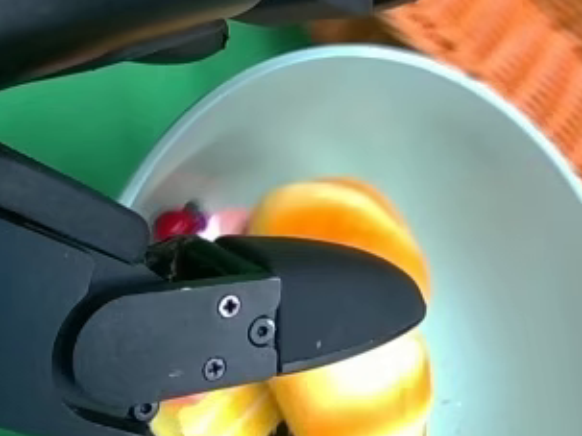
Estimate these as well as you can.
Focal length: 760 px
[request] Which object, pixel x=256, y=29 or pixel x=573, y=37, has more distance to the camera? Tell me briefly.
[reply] Pixel x=573, y=37 sits farther back.
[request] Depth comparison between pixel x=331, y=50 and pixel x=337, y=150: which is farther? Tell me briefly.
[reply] The farther one is pixel x=337, y=150.
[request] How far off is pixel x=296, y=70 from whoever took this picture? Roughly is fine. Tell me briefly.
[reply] 22 centimeters from the camera.
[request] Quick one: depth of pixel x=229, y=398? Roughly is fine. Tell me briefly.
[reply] Its depth is about 25 centimeters.
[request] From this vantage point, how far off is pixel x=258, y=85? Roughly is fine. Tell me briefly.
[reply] 22 centimeters from the camera.
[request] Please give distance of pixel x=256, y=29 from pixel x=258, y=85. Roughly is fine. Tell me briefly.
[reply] My estimate is 12 centimeters.
